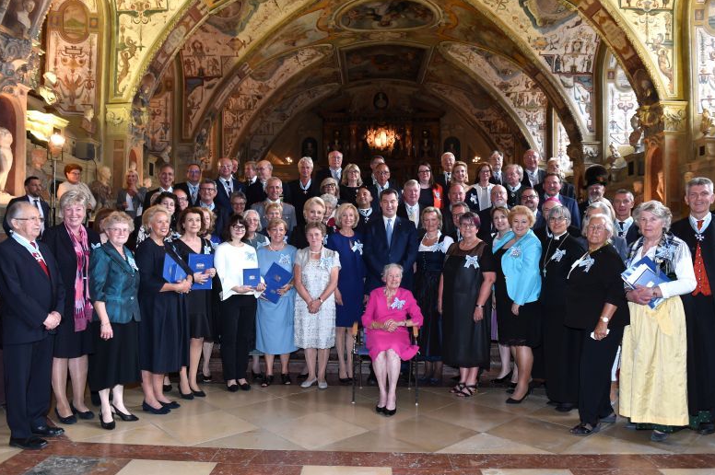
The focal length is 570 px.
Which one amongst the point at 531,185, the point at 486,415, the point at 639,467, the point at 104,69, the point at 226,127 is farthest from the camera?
the point at 226,127

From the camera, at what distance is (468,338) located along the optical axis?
5.65m

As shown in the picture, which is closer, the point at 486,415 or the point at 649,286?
the point at 649,286

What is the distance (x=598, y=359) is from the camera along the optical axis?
182 inches

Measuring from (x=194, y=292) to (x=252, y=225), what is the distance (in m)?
0.91

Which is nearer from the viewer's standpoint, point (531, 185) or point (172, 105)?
point (531, 185)

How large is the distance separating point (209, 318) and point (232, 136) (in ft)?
55.1

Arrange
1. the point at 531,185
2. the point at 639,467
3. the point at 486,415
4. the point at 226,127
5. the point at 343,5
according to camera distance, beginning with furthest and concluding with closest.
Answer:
the point at 226,127 → the point at 343,5 → the point at 531,185 → the point at 486,415 → the point at 639,467

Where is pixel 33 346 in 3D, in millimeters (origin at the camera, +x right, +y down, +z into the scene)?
(-2392, 806, 4227)

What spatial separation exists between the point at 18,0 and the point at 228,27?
827 cm

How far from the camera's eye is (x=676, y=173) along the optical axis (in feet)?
42.5

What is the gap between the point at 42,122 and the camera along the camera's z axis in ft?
34.4

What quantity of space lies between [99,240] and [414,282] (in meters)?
3.17

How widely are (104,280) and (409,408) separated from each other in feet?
9.53

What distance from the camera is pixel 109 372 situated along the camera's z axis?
15.1 feet

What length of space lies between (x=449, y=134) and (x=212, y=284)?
23.1m

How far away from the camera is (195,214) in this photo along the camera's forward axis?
5.38 metres

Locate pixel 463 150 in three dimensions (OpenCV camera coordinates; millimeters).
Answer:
(5089, -4165, 27451)

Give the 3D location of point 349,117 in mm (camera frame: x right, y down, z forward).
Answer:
(-369, -5650, 26964)

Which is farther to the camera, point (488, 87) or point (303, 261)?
point (488, 87)

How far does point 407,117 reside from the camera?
88.1 feet

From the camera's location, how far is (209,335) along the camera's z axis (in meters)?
5.56

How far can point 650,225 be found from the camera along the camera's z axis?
4442 mm
